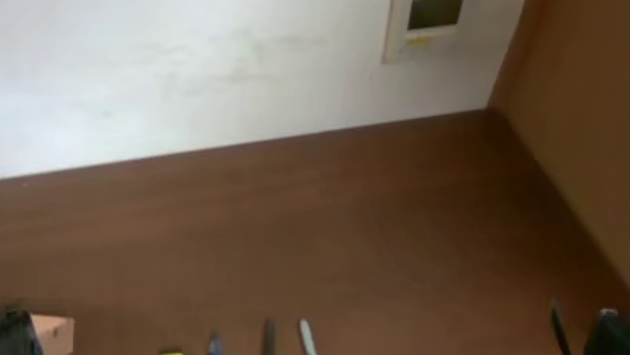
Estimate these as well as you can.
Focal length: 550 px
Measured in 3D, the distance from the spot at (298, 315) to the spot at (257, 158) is 27.6 cm.
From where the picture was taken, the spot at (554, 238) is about 80.1 cm away.
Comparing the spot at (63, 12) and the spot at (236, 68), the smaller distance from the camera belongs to the spot at (63, 12).
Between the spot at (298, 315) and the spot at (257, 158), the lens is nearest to the spot at (298, 315).
